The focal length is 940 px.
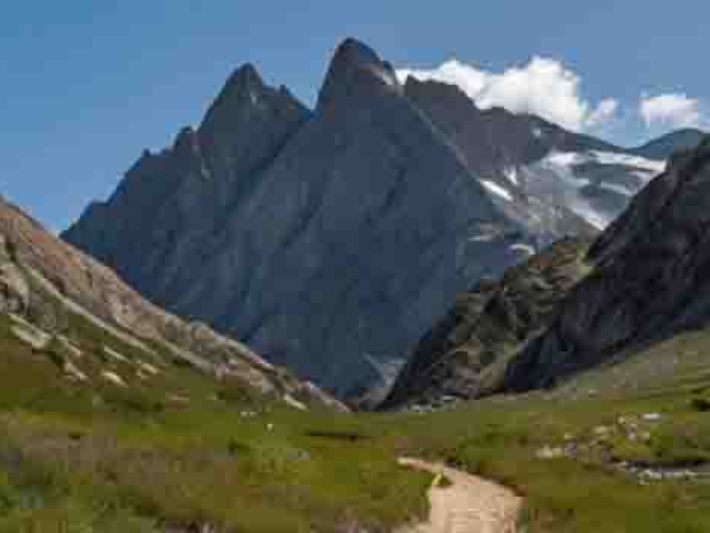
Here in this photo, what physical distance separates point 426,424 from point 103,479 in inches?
2298

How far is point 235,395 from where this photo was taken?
243 feet

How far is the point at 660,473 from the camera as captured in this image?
2837 centimetres

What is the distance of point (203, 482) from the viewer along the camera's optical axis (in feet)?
55.9

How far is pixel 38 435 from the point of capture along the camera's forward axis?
18984 mm

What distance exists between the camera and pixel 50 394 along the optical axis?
35.5 m

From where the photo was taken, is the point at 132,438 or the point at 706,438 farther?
the point at 706,438

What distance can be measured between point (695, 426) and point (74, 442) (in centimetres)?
2607

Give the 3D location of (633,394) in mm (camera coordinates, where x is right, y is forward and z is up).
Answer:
(20474, 68528, -9359)

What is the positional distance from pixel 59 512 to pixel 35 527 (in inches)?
43.1

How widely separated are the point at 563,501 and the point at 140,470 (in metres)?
9.97

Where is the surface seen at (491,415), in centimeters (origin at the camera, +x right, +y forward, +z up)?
(1043, 7140, -1132)

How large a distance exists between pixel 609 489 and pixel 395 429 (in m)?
41.5

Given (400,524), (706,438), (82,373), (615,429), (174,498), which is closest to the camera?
(174,498)

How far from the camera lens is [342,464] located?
1021 inches

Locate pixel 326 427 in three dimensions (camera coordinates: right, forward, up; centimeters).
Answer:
(-153, 5217, -889)

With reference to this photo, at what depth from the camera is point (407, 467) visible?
90.5 feet

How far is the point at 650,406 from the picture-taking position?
168 feet

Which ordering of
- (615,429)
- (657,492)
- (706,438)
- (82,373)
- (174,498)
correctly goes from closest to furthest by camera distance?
(174,498) → (657,492) → (706,438) → (615,429) → (82,373)

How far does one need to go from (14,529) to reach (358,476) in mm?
12926

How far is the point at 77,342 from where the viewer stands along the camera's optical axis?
6984 cm

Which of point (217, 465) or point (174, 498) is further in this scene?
point (217, 465)

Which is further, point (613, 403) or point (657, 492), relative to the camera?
point (613, 403)
